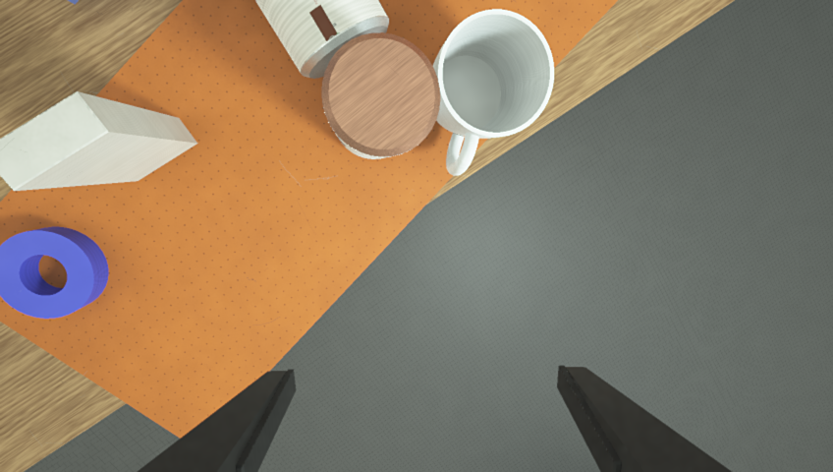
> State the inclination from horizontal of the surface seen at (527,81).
86°
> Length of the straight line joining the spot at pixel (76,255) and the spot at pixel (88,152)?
5.4 in
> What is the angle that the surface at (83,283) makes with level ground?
0°
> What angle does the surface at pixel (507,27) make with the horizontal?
88°
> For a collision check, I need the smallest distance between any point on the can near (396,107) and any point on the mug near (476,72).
0.4 in
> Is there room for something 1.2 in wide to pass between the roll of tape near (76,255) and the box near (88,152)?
yes
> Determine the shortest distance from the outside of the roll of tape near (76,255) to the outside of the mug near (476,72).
11.1 in
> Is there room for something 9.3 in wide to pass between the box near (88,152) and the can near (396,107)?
no
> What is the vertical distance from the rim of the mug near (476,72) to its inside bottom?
3.1 in
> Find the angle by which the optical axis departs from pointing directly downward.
13°
